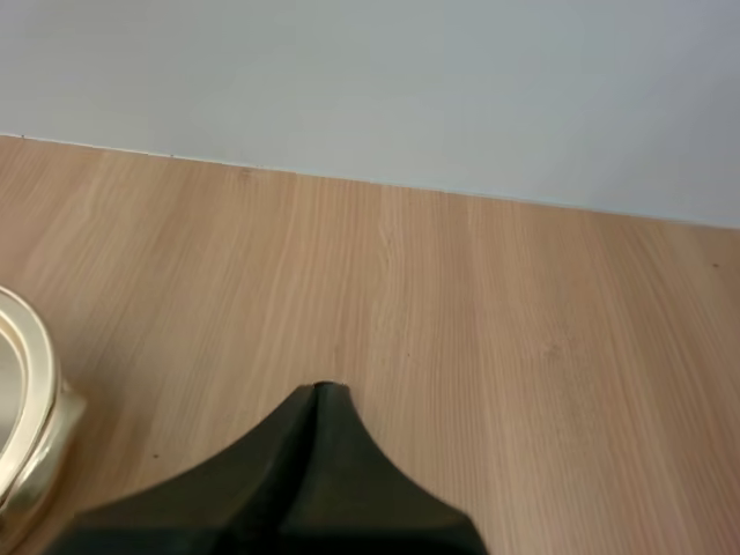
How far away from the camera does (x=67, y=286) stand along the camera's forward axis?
1.093ft

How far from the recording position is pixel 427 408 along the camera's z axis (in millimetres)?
307

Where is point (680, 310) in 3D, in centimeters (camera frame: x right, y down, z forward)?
(26.5, 2.4, 38.2)

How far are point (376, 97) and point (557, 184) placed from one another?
0.19 metres

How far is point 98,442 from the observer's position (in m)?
0.27

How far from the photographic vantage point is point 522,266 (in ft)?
1.28

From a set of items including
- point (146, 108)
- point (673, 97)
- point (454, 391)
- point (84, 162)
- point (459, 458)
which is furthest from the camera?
point (84, 162)

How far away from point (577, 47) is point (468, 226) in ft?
0.53

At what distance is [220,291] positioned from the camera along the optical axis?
345 mm

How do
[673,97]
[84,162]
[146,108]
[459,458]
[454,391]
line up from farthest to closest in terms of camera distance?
[84,162]
[146,108]
[673,97]
[454,391]
[459,458]

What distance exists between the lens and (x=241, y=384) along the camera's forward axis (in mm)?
303

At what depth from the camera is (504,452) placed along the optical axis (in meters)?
0.29

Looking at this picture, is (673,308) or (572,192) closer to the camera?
(673,308)

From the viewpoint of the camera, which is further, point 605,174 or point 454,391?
point 605,174

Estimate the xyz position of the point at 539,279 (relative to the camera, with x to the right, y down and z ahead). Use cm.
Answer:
(14.4, -0.3, 38.6)

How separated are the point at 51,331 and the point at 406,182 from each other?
313mm

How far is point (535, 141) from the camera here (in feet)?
1.27

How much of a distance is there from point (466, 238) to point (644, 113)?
0.569 ft

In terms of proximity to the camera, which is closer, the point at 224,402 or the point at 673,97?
the point at 224,402

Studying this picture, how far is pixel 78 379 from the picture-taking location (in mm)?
293

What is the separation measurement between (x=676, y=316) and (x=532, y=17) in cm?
26.8

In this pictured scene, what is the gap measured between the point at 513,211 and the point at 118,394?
14.31 inches

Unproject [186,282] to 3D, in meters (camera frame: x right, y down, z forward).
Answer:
(-0.144, 0.000, 0.346)
